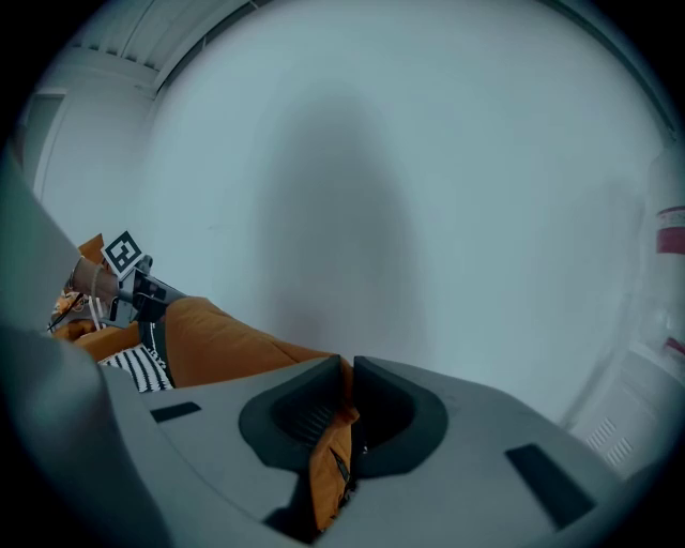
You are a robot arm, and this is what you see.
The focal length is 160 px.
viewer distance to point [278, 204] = 30.8 centimeters.
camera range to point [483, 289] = 22.7 centimeters.
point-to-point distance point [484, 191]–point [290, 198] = 35.6 centimeters.
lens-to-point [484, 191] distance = 20.5 centimeters.
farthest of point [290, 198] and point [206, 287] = Point [206, 287].
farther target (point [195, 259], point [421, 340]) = Point [195, 259].
